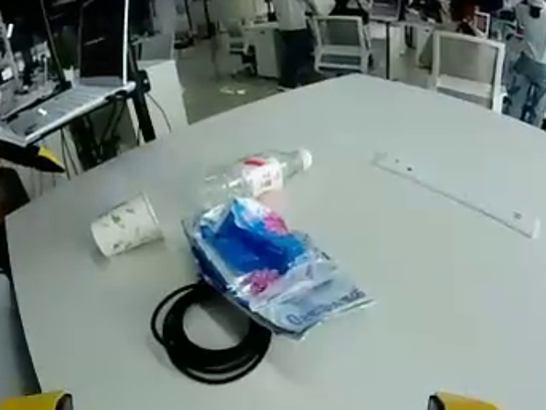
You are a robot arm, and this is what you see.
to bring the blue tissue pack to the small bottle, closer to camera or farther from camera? farther
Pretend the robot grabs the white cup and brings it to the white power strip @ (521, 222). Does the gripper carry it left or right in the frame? right
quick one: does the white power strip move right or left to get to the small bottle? left
